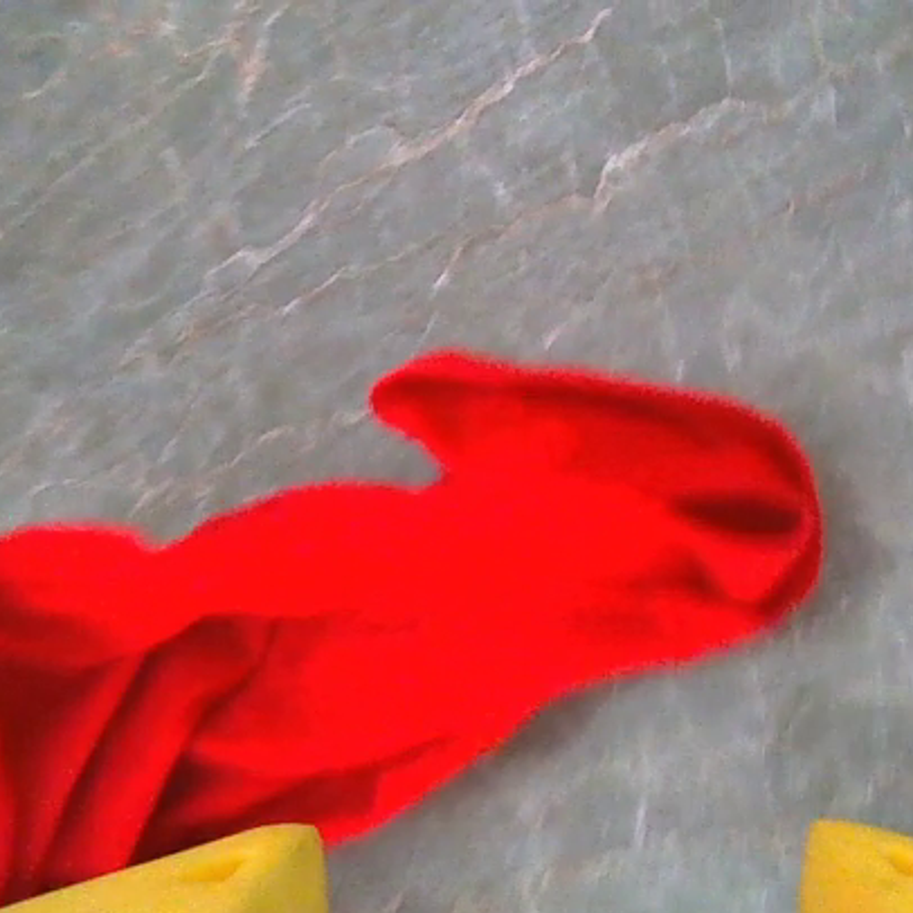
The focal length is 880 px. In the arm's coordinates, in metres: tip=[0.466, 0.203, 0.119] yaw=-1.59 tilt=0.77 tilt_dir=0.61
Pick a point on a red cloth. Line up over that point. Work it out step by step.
Red cloth: at (127, 698)
Where the gripper would land: (796, 766)
Offset right in the image ~ -0.151 m
Offset up in the image ~ 0.012 m
Image right, in the arm's axes = (cos(yaw), sin(yaw)) = (cos(-1.59), sin(-1.59)) = (-0.019, -1.000)
Image up, in the arm's axes = (-sin(yaw), cos(yaw)) = (1.000, -0.019)
Move = offset right * image right + offset up * image up = -0.151 * (-0.019, -1.000) + 0.012 * (1.000, -0.019) = (0.015, 0.151) m
Goal = tip + move = (0.466, 0.203) + (0.015, 0.151) = (0.481, 0.354) m
Length of the move = sqrt(0.015**2 + 0.151**2) = 0.152 m
Lined up before the move (within 0.02 m)? 0.152 >= 0.02, so no
